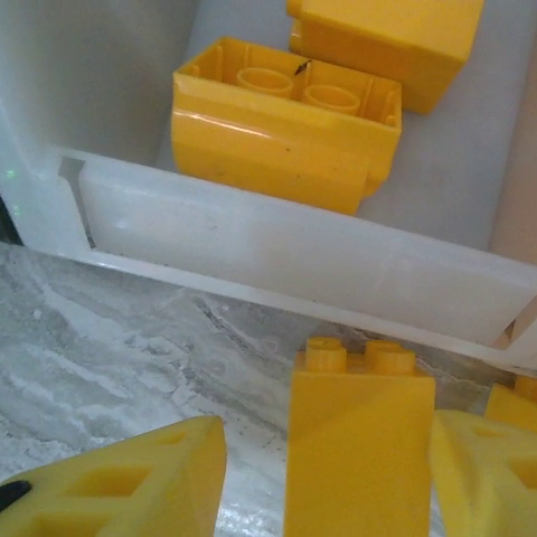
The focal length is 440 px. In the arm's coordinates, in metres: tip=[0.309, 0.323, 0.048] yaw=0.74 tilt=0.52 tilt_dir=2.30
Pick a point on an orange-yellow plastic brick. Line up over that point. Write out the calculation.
Orange-yellow plastic brick: at (360, 408)
Where the gripper would land: (328, 432)
Error right in the picture ≈ 0.008 m
Error up in the picture ≈ 0.005 m
Picture right, in the arm's axes = (cos(yaw), sin(yaw)) = (cos(0.74), sin(0.74)) = (0.738, 0.674)
Picture up, in the arm's axes = (-sin(yaw), cos(yaw)) = (-0.674, 0.738)
Move = error right × picture right + error up × picture up = 0.008 × (0.738, 0.674) + 0.005 × (-0.674, 0.738) = (0.003, 0.009) m
Goal = tip + move = (0.309, 0.323) + (0.003, 0.009) = (0.312, 0.332) m
Distance to move = √(0.003² + 0.009²) = 0.009 m
Lined up before moving (within 0.02 m)? 0.009 < 0.02, so yes
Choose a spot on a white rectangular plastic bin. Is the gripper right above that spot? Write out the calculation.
White rectangular plastic bin: at (517, 235)
Where the gripper would land: (328, 432)
Error right in the picture ≈ 0.050 m
Error up in the picture ≈ 0.045 m
Picture right, in the arm's axes = (cos(yaw), sin(yaw)) = (cos(0.74), sin(0.74)) = (0.738, 0.674)
Picture up, in the arm's axes = (-sin(yaw), cos(yaw)) = (-0.674, 0.738)
Move = error right × picture right + error up × picture up = 0.050 × (0.738, 0.674) + 0.045 × (-0.674, 0.738) = (0.007, 0.067) m
Goal = tip + move = (0.309, 0.323) + (0.007, 0.067) = (0.316, 0.390) m
Distance to move = √(0.007² + 0.067²) = 0.067 m
Lined up (within 0.02 m)? 0.067 ≥ 0.02, so no
